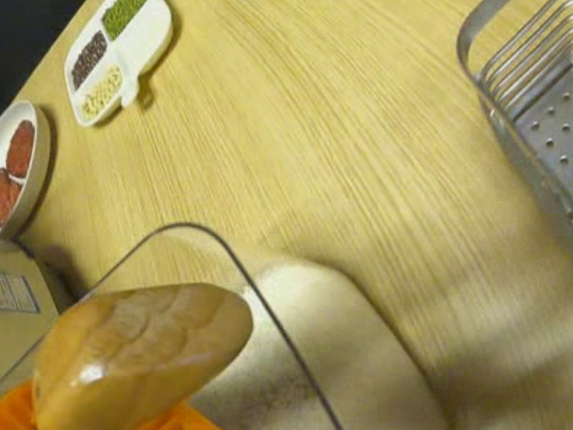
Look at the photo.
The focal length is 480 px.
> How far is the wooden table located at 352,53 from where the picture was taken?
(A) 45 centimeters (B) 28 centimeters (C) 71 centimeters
(B)
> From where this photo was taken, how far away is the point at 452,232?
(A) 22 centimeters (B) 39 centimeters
(A)
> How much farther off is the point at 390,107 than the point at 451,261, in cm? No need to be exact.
4 centimeters
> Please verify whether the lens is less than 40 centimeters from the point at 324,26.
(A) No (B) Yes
(B)
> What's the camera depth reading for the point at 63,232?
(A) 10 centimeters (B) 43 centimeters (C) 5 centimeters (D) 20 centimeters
(B)
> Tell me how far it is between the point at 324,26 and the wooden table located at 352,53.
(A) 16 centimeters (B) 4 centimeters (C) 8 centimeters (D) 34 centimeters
(B)
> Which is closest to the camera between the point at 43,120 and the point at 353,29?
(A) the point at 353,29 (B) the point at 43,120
(A)
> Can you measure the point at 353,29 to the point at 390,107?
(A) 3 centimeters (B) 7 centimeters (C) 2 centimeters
(B)
